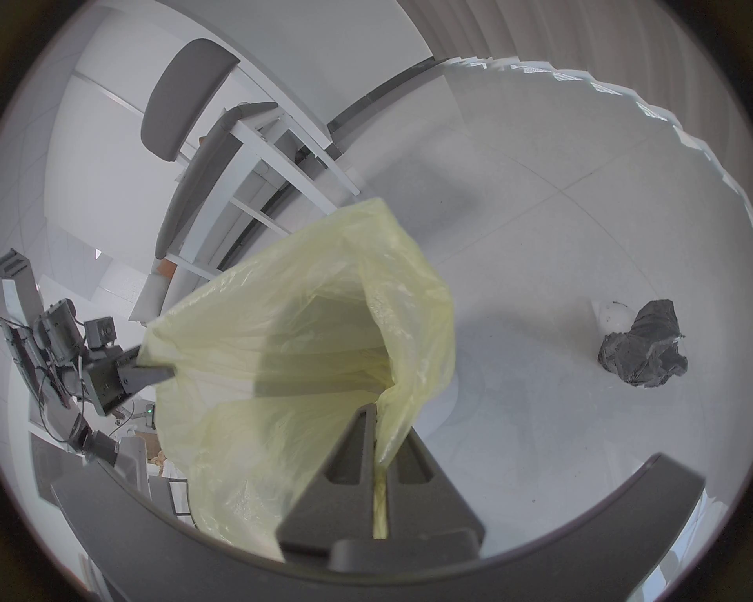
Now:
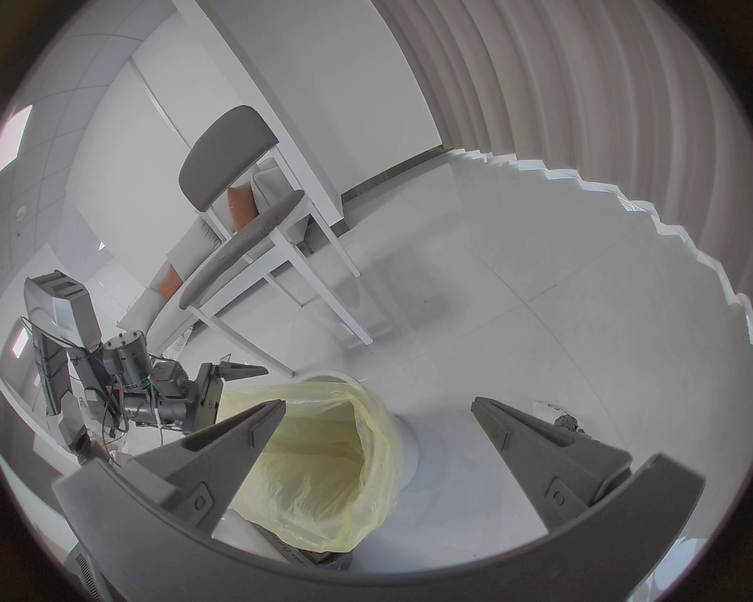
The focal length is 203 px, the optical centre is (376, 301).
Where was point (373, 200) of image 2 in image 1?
[364, 122]
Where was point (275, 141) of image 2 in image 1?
[235, 62]
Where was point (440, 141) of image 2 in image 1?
[430, 53]
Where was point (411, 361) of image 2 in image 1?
[434, 269]
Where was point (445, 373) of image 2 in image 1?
[478, 276]
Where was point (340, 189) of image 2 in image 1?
[325, 119]
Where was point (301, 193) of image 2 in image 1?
[275, 104]
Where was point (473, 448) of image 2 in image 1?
[526, 364]
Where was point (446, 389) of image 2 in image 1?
[482, 295]
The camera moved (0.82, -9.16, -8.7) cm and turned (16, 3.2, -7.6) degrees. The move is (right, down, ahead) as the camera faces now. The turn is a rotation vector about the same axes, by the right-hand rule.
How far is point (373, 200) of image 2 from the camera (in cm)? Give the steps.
Same point in image 1: (364, 122)
Lens distortion: too large to triangulate
Depth by eye ≈ 152.5 cm
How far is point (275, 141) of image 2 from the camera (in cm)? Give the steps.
Same point in image 1: (235, 62)
Lens distortion: too large to triangulate
Depth by eye ≈ 49.7 cm
